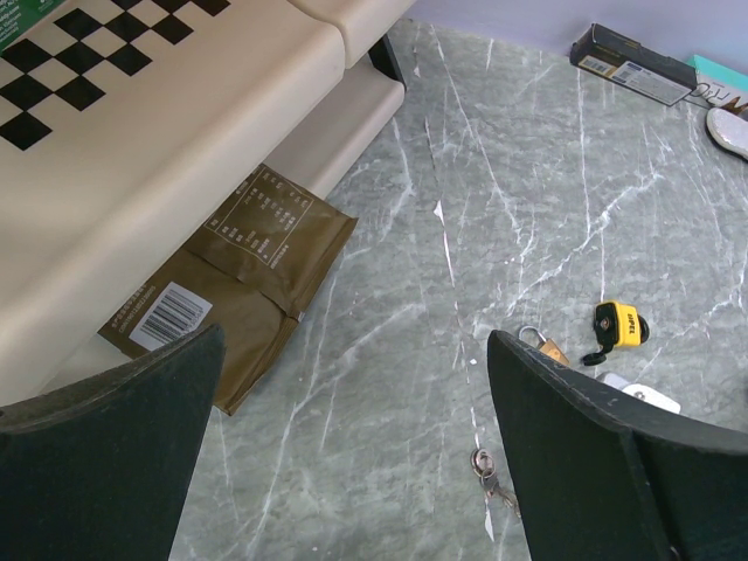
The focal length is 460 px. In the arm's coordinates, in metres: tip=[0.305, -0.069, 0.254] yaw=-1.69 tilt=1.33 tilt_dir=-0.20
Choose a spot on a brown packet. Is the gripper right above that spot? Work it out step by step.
Brown packet: at (234, 282)
Spot straight below the gripper: (268, 430)
Gap right in the image: about -0.042 m
Gap up in the image: about 0.097 m
Image right, in the arm's axes = (cos(yaw), sin(yaw)) = (cos(-1.69), sin(-1.69)) = (-0.119, -0.993)
Image up, in the arm's axes = (-sin(yaw), cos(yaw)) = (0.993, -0.119)
Move = gap right * image right + gap up * image up = -0.042 * (-0.119, -0.993) + 0.097 * (0.993, -0.119) = (0.101, 0.030) m
Target = tip + move = (0.305, -0.069) + (0.101, 0.030) = (0.406, -0.039) m
Distance to move = sqrt(0.101^2 + 0.030^2) = 0.105 m
Lined up (within 0.02 m)? 0.105 >= 0.02, so no
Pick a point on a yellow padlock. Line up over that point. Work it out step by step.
Yellow padlock: at (615, 326)
Spot straight below the gripper: (268, 430)
Gap right in the image: about 0.339 m
Gap up in the image: about 0.116 m
Image right, in the arm's axes = (cos(yaw), sin(yaw)) = (cos(-1.69), sin(-1.69)) = (-0.119, -0.993)
Image up, in the arm's axes = (-sin(yaw), cos(yaw)) = (0.993, -0.119)
Move = gap right * image right + gap up * image up = 0.339 * (-0.119, -0.993) + 0.116 * (0.993, -0.119) = (0.075, -0.350) m
Target = tip + move = (0.305, -0.069) + (0.075, -0.350) = (0.380, -0.419) m
Distance to move = sqrt(0.075^2 + (-0.350)^2) = 0.358 m
Lined up before the move (within 0.02 m)? 0.358 >= 0.02, so no
